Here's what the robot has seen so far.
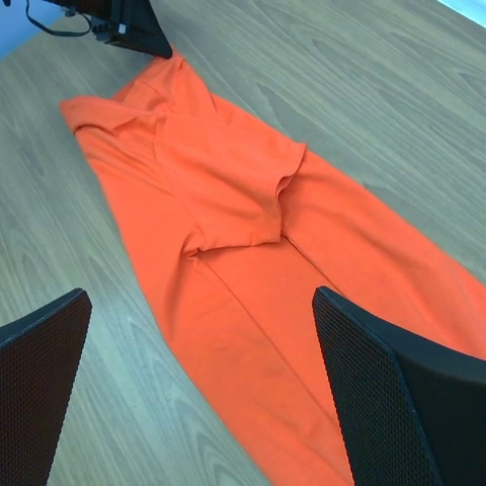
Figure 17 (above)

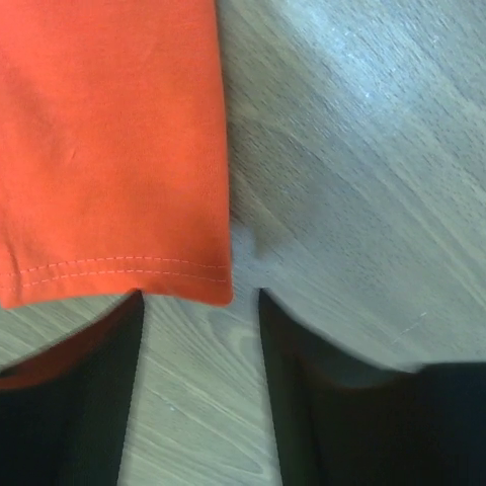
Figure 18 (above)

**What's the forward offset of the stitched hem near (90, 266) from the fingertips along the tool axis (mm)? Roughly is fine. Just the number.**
19

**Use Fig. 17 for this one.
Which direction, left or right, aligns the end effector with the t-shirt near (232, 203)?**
right

